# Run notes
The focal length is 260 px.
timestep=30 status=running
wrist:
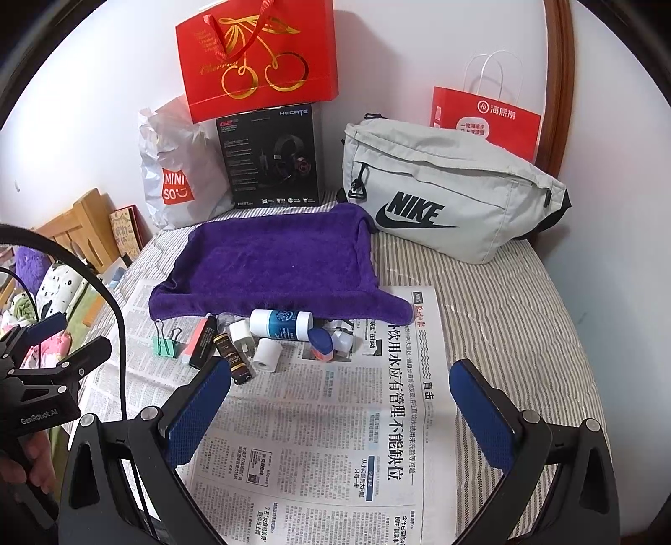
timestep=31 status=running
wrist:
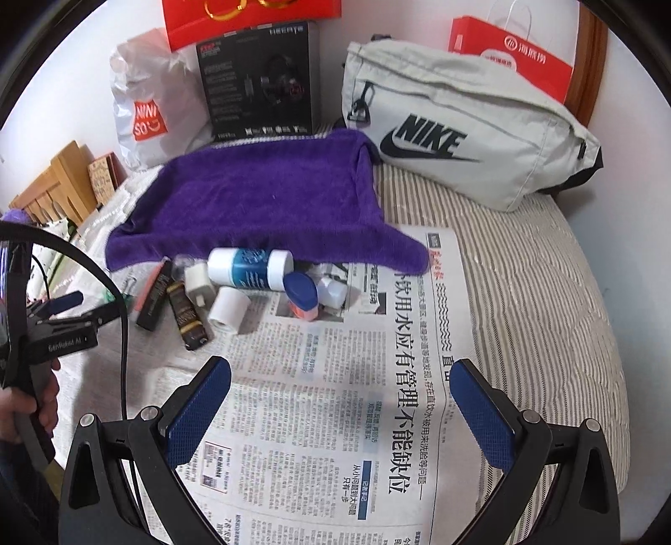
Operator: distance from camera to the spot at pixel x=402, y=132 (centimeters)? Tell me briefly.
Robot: About 30.1 centimeters.
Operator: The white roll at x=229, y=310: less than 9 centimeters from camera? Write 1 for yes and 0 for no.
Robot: 0
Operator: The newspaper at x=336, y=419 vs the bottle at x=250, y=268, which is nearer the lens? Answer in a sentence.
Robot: That's the newspaper.
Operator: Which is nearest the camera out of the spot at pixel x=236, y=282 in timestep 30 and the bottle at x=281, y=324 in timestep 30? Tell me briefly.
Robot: Going with the bottle at x=281, y=324 in timestep 30.
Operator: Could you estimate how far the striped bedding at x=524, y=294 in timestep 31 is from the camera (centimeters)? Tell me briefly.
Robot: Approximately 23.3 centimeters.
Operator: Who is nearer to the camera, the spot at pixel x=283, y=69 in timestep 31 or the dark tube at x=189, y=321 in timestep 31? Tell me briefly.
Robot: Going with the dark tube at x=189, y=321 in timestep 31.
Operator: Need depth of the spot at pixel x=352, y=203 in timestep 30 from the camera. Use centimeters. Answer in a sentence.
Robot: I'd estimate 46.6 centimeters.
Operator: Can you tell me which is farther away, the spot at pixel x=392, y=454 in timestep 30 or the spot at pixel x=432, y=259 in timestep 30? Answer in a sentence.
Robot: That would be the spot at pixel x=432, y=259 in timestep 30.
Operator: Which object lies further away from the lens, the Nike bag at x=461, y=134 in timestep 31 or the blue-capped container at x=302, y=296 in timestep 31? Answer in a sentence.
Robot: The Nike bag is farther.
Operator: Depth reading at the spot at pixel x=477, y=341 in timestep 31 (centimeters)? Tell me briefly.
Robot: 20.5 centimeters, roughly.
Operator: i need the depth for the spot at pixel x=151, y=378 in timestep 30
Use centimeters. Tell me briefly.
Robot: Looks like 26.9 centimeters.
